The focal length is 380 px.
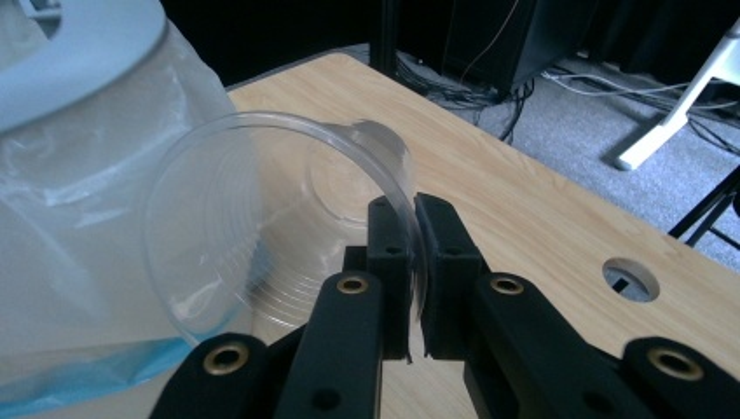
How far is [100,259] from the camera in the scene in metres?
0.134

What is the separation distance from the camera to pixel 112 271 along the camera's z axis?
14.0 cm

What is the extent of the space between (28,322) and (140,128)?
75 millimetres

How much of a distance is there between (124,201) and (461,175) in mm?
379

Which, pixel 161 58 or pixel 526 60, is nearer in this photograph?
pixel 161 58

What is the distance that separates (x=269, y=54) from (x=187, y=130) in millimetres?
1431

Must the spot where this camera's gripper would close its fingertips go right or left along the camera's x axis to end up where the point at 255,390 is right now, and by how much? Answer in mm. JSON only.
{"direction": "left", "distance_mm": 25}

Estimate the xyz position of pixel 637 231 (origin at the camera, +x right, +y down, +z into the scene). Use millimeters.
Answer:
(284, 24, 398)

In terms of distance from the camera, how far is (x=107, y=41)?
0.131 m

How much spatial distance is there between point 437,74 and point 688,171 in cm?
101.3

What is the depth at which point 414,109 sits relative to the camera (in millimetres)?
549

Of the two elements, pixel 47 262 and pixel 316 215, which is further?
pixel 316 215

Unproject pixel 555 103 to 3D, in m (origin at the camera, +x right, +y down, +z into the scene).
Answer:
(0.809, -0.454, 1.636)

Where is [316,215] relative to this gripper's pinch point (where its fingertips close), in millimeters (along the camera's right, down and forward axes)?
(-34, -3, 69)

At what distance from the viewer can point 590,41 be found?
183.1cm

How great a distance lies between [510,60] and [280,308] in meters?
1.561

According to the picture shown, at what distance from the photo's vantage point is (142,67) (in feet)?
0.434

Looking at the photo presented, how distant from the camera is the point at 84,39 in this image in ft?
0.419

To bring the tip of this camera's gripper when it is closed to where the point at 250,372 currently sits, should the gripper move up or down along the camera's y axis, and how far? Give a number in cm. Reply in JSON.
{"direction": "down", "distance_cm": 1.7}

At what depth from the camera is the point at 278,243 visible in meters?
0.177

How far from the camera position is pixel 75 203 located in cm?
12.1

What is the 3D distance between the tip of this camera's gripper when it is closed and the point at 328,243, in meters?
0.074

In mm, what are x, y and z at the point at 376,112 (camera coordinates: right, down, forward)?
(10, -137, 543)

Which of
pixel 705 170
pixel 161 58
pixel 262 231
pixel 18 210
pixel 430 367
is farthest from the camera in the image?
pixel 705 170

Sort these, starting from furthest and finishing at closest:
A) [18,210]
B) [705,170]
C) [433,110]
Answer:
1. [705,170]
2. [433,110]
3. [18,210]

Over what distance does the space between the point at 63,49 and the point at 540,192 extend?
0.432 metres

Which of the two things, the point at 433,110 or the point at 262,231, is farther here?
the point at 433,110
